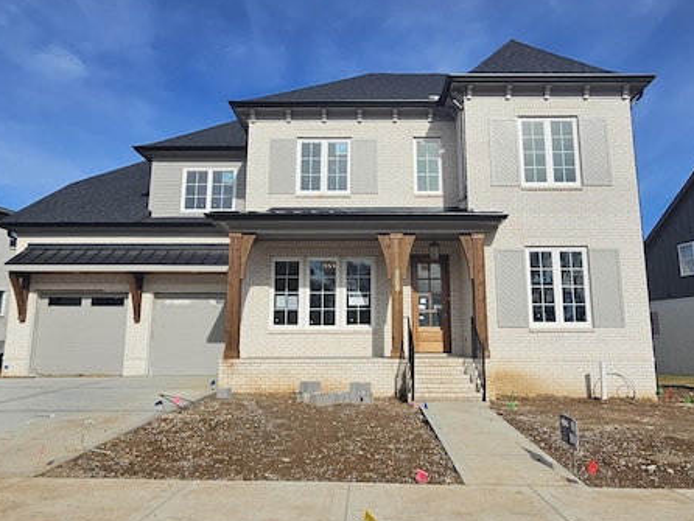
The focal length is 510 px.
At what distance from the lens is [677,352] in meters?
19.0

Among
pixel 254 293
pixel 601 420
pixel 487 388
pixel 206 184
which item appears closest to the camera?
pixel 601 420

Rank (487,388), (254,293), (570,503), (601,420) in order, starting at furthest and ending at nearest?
(254,293) > (487,388) > (601,420) > (570,503)

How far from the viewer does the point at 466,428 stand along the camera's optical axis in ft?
25.2

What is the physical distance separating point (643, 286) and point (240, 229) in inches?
353

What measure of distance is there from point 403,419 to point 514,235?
5.09 metres

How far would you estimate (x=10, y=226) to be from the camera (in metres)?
15.5

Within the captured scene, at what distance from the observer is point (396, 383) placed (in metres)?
10.6

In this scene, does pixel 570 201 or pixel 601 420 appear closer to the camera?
pixel 601 420

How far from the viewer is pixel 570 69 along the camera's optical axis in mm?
11889

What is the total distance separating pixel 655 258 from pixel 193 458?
21.0m

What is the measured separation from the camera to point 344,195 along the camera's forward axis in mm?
12925

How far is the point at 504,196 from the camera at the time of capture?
1146 centimetres

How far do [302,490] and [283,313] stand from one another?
24.2 feet

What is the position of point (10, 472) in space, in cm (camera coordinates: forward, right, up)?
(585, -362, -227)

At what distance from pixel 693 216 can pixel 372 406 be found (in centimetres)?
1669

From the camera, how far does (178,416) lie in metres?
8.57

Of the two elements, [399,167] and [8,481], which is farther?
[399,167]

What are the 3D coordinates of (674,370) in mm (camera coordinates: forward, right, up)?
(19149, 12648, -4253)

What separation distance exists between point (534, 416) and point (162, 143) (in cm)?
1281

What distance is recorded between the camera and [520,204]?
450 inches

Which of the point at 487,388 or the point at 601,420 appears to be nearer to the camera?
the point at 601,420

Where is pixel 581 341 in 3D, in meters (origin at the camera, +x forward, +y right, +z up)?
(10.85, 5.08, -1.75)
